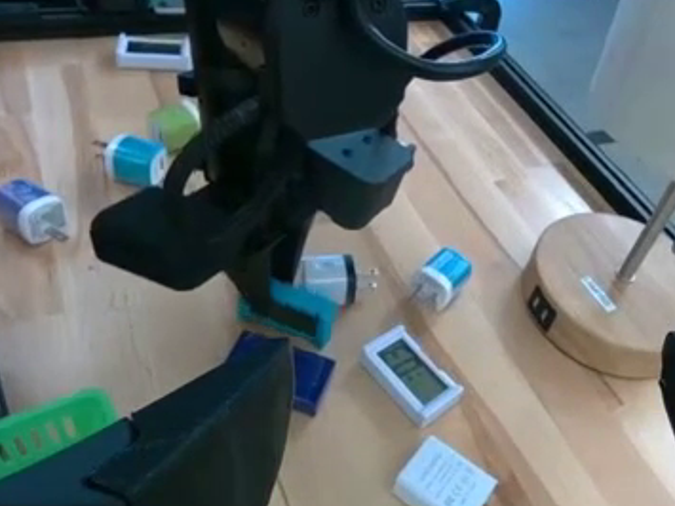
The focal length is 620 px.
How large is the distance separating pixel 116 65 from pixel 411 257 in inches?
13.31

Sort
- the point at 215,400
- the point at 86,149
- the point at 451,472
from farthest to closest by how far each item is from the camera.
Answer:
the point at 86,149 → the point at 451,472 → the point at 215,400

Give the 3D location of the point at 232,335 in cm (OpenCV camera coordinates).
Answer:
(-6.5, 5.3, 41.4)

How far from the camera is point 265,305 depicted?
39.1 centimetres

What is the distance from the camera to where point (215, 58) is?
0.968ft

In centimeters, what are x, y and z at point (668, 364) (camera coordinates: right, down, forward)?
(5.7, 1.9, 9.9)

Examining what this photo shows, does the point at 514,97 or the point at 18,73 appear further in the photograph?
the point at 514,97

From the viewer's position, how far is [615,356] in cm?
39.9

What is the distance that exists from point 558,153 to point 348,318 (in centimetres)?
30.3

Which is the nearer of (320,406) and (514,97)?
(320,406)

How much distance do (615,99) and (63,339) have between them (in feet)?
1.147

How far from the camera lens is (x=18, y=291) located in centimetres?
42.4

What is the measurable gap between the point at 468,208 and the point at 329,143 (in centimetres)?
28.3

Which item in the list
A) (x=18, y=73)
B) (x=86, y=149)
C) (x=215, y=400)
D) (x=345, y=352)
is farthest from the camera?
(x=18, y=73)

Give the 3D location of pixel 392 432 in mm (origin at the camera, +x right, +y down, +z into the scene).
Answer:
(34, 109, 375)

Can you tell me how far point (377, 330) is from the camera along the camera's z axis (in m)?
0.427

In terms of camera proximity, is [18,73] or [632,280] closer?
[632,280]

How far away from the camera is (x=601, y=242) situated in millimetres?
459

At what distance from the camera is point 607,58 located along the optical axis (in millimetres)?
323

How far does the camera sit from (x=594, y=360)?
0.410 meters

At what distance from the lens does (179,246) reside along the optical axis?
0.284 m

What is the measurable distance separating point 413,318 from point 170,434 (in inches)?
14.60

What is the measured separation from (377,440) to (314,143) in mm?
194
